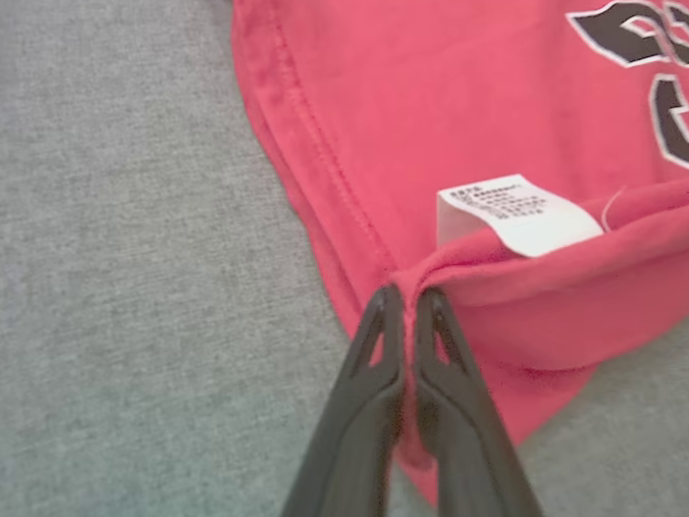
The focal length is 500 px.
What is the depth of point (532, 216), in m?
0.117
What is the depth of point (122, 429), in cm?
11.2
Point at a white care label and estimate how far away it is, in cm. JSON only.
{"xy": [519, 217], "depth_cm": 11.6}
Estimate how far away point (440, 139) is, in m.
0.162
